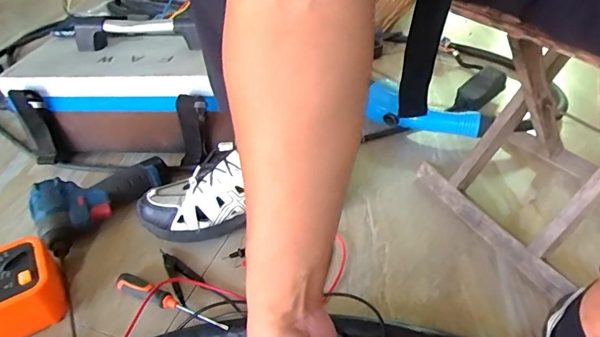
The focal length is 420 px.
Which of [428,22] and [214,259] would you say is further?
[214,259]

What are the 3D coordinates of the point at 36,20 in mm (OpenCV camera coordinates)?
(-951, -534, 1517)

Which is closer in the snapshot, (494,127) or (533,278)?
(533,278)

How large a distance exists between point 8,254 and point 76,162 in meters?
0.30

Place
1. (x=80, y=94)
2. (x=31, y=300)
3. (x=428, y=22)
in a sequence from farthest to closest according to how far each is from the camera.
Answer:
(x=80, y=94)
(x=31, y=300)
(x=428, y=22)

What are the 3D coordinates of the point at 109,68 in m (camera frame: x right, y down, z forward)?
(-0.304, -0.159, 0.669)

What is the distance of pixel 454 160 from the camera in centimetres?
69.4

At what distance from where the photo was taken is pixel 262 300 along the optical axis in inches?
12.27

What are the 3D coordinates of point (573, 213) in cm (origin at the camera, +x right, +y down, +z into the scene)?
(30.9, 5.1, 47.4)

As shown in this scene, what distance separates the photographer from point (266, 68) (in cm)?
25.1

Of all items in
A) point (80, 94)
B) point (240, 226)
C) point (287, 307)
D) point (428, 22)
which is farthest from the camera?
point (80, 94)

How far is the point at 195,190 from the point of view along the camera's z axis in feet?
1.79

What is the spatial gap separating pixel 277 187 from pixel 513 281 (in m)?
0.37

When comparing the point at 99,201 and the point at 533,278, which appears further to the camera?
the point at 99,201

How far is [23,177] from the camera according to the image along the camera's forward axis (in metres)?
0.74

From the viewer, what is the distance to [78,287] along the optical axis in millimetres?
530

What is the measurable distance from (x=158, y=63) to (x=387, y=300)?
19.62 inches

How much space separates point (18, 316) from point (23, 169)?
0.40m

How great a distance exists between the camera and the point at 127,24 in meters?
0.70

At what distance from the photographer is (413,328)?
17.10 inches

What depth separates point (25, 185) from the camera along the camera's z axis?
2.366 feet

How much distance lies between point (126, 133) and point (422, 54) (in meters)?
0.53

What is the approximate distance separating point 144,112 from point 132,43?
157mm
